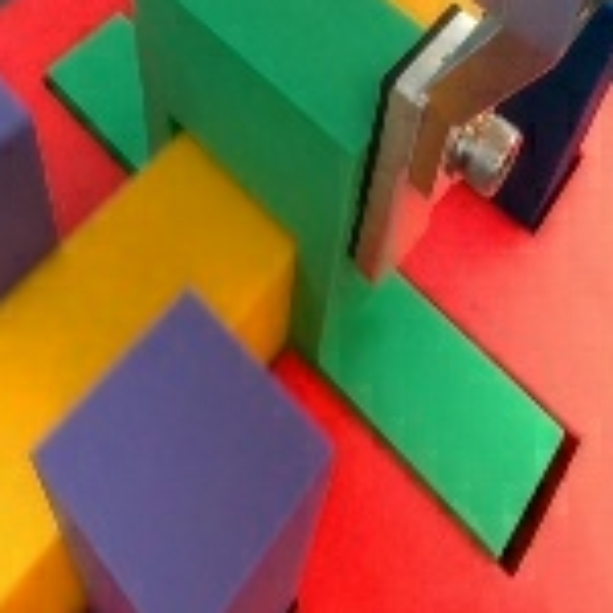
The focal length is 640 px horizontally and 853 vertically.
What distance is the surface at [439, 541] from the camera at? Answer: Roughly 145mm from the viewpoint.
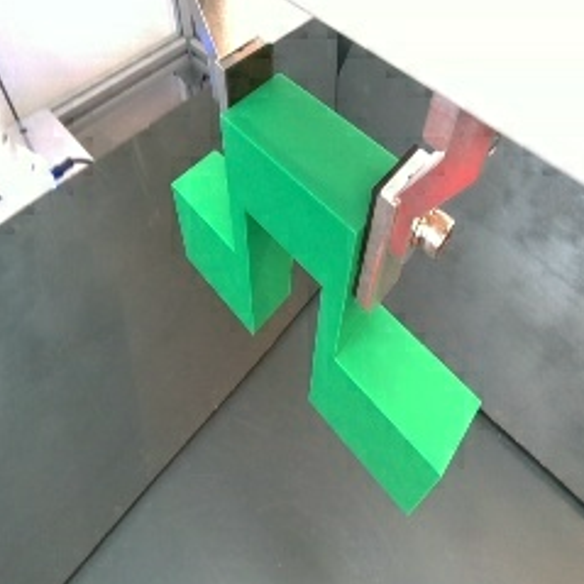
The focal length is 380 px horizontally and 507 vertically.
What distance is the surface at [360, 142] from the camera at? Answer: Roughly 142mm from the viewpoint.
